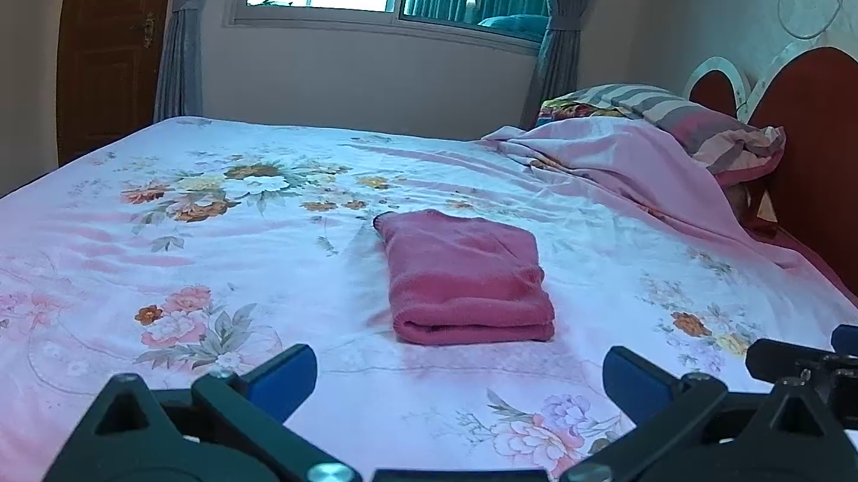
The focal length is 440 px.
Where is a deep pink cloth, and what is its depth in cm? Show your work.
Location: (465, 277)
Edge pixels: (390, 279), (543, 272)
Span in pixels = √((543 - 390)² + (279 - 272)²) = 153 px
Physical span ≈ 17.2 cm
Distance = focal length × physical span / span in pixels = 440 × 17.2 / 153 = 49.5 cm
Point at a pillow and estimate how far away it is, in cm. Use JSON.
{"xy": [737, 152], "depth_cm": 100.7}
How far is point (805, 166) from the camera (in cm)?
94.5
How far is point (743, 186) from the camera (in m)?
1.072
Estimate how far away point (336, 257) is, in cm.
56.6
